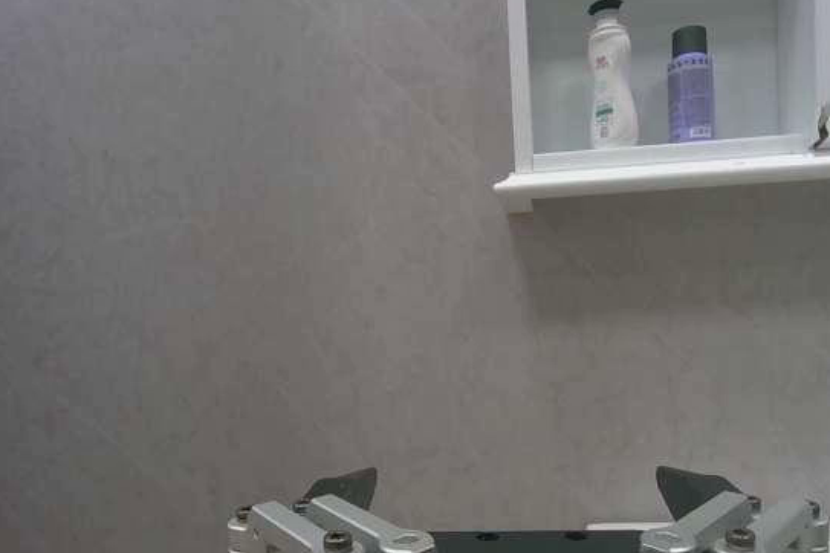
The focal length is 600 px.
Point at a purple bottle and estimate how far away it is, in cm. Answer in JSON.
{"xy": [690, 69], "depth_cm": 58.8}
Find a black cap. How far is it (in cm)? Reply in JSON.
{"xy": [690, 38], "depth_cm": 58.9}
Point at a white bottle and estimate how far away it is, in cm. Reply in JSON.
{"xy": [615, 115], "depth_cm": 57.9}
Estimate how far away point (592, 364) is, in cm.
68.7
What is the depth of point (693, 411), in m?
0.677
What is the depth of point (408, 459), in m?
0.724
